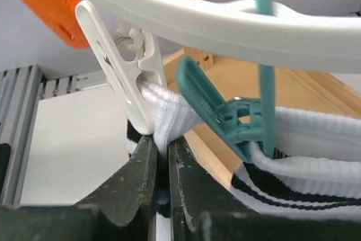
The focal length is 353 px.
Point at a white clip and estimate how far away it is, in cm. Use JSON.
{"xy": [122, 67], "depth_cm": 12.2}
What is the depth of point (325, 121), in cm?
11.5
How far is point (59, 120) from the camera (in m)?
0.656
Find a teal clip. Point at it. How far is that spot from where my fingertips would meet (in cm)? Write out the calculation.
Where the fingertips would meet: pixel (165, 140), depth ≈ 14.9 cm
Teal clip: pixel (242, 112), depth ≈ 12.0 cm
Ahead = object depth − fingertip depth = 12.0 − 14.9 = -2.9 cm
Right of the fingertips ≈ 2.7 cm
Down from the fingertips ≈ -1.4 cm
Straight-line distance = √(ahead² + right² + down²) = √((-2.9)² + 2.7² + (-1.4)²) = 4.2 cm
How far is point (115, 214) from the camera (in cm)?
6.8
